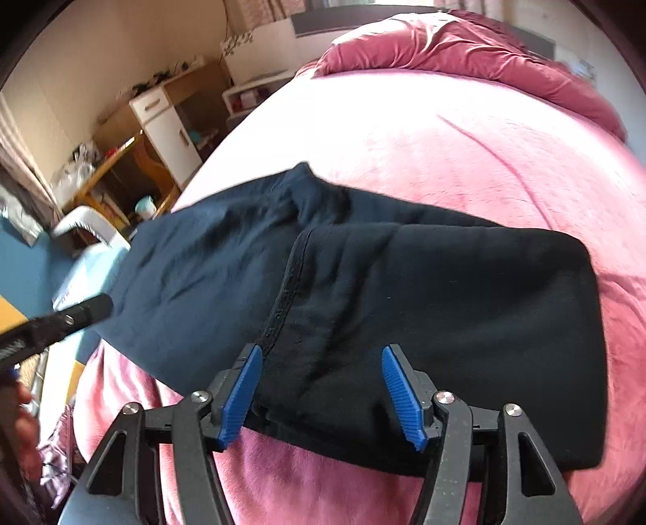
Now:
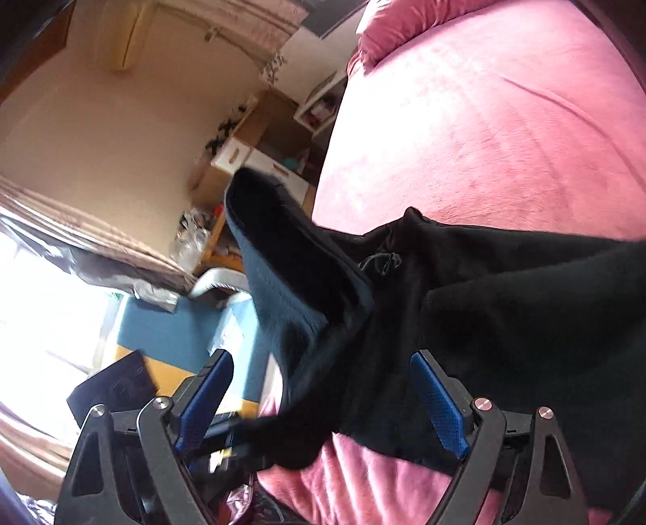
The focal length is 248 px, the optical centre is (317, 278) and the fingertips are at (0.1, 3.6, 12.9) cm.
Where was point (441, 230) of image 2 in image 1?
[328, 186]
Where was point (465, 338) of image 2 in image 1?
[337, 276]
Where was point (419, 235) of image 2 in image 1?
[304, 185]
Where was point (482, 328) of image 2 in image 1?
[363, 267]
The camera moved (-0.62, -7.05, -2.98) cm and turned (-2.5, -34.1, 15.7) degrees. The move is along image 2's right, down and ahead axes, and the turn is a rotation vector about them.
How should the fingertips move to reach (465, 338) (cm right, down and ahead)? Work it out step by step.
Same point in image 1: (337, 276)
Lens distortion: too large to triangulate
Estimated depth: about 15.9 cm
Right of the camera: about 11.2 cm
Down from the camera: about 4.6 cm
Offset = (right, down, depth) - fingertips = (11.2, 4.6, 15.9) - (0.1, 3.6, 12.9) = (11.1, 1.0, 3.0) cm
Between the fingers? no
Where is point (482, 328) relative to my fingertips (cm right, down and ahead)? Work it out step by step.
Same point in image 1: (363, 267)
Lens distortion: too large to triangulate
Estimated depth: about 14.8 cm
Right of the camera: about 12.0 cm
Down from the camera: about 3.7 cm
Offset = (right, down, depth) - fingertips = (12.0, 3.7, 14.8) - (0.1, 3.6, 12.9) = (11.9, 0.1, 1.9) cm
Between the fingers? no
